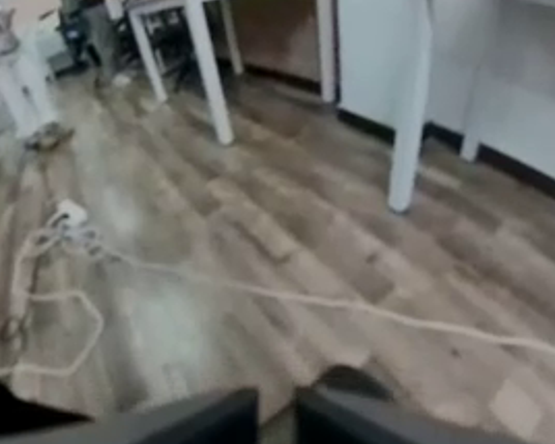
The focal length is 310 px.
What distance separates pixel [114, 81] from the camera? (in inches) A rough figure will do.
Depth: 119 in.

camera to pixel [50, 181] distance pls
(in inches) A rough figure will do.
Pixel [50, 181] sits about 61 in away.

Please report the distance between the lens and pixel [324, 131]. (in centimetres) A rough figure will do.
It's about 154 cm away.

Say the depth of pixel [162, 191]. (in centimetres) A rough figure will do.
Pixel [162, 191] sits about 130 cm away.

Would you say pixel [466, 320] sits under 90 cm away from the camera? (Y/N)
Y.

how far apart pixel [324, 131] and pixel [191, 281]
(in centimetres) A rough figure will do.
102 cm or so.

